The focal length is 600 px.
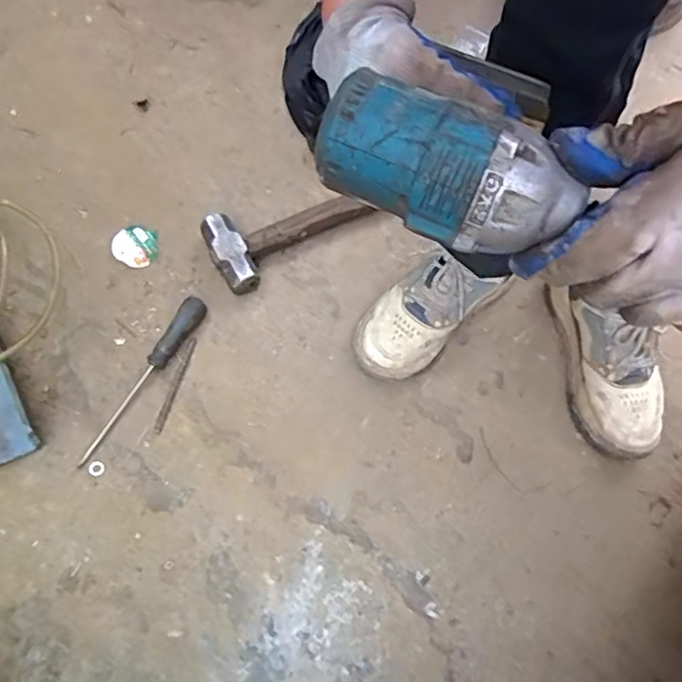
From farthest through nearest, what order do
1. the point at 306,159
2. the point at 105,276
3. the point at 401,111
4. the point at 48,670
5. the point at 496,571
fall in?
the point at 306,159 → the point at 105,276 → the point at 496,571 → the point at 48,670 → the point at 401,111

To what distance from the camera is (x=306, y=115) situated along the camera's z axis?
0.938 metres

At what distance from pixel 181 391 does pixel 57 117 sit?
469mm

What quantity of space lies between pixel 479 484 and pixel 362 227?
0.407 meters

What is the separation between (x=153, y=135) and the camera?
35.99 inches

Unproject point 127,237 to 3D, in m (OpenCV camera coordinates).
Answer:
(-0.298, -0.144, 0.835)

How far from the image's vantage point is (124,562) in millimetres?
642

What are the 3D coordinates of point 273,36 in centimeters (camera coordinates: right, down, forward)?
(-11.4, -51.4, 101.4)

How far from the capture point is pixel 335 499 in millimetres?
711

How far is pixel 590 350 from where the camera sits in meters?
0.761

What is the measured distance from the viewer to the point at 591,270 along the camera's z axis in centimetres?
24.8

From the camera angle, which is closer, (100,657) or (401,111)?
(401,111)

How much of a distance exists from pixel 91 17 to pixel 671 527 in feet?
3.677

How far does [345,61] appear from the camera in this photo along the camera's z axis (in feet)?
1.075

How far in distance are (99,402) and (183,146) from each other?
0.422 meters

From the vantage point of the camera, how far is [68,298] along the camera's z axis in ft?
2.536

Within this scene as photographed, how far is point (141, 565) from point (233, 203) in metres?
0.518

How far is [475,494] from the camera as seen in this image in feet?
2.393

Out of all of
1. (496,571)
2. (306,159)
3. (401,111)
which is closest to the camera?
(401,111)

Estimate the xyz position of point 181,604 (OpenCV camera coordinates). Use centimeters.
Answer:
(-16.7, 27.5, 62.7)

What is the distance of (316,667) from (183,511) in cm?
21.8

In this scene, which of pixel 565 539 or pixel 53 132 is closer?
pixel 565 539

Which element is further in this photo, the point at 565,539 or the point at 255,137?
the point at 255,137
